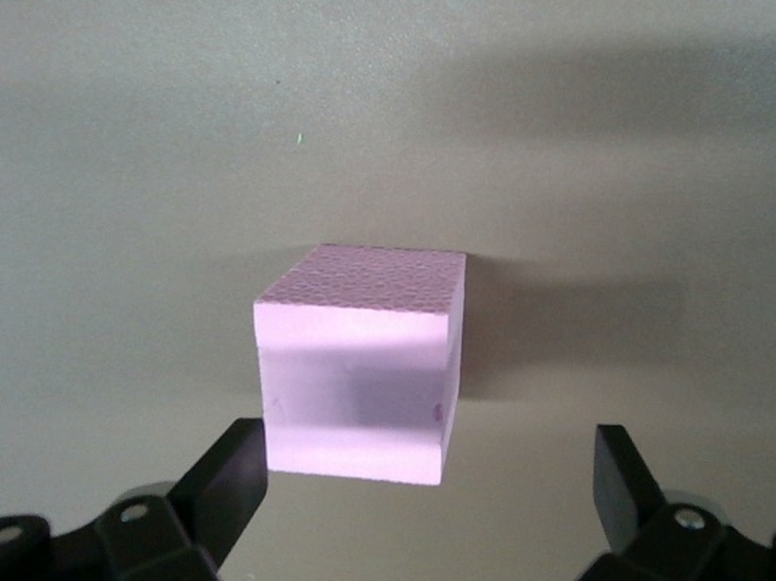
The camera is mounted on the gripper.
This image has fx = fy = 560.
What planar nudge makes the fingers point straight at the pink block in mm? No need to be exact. left by 22 and up by 36
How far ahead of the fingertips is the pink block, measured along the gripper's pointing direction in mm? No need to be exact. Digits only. 7
